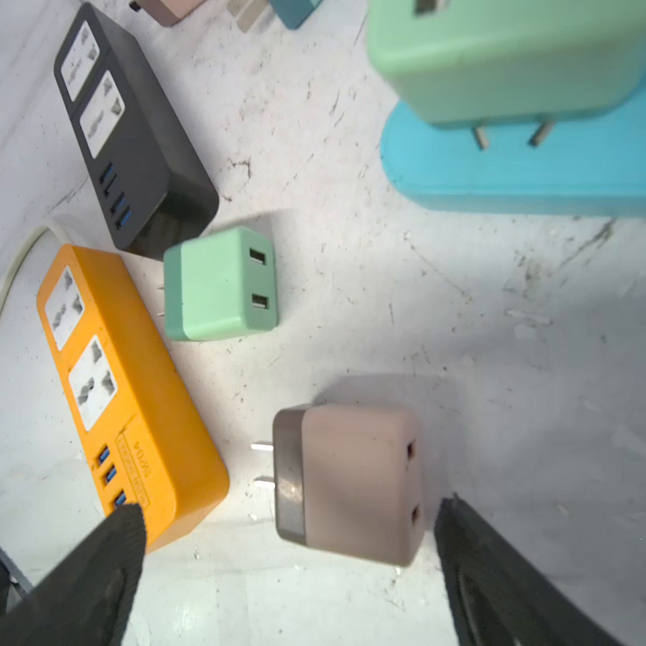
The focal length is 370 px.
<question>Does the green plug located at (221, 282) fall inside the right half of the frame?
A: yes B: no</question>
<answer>B: no</answer>
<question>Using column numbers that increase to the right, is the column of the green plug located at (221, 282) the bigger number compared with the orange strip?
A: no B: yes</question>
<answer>B: yes</answer>
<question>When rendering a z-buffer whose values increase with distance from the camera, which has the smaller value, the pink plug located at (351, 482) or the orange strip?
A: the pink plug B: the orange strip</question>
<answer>A: the pink plug</answer>
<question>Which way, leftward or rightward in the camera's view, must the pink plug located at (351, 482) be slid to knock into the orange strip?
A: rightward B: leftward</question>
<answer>B: leftward</answer>
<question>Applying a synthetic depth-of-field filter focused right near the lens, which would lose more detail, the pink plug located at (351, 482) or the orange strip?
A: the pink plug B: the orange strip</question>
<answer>B: the orange strip</answer>
